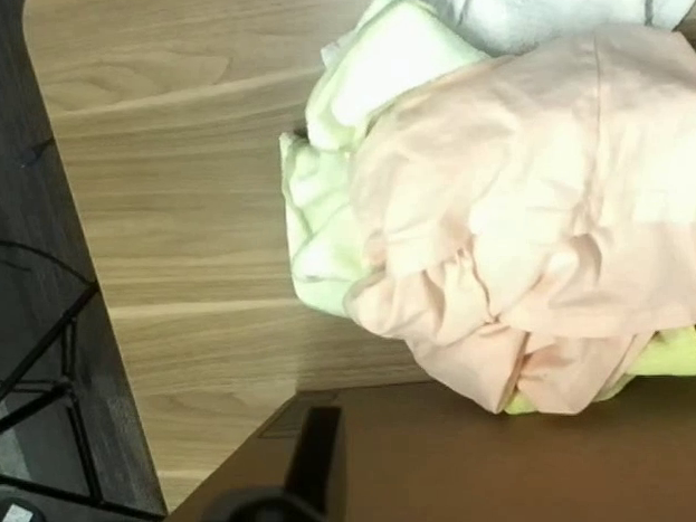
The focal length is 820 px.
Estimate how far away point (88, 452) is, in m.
1.693
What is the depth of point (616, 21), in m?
0.505
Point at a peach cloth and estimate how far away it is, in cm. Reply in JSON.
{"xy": [584, 205], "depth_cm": 47.3}
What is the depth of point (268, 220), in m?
0.650
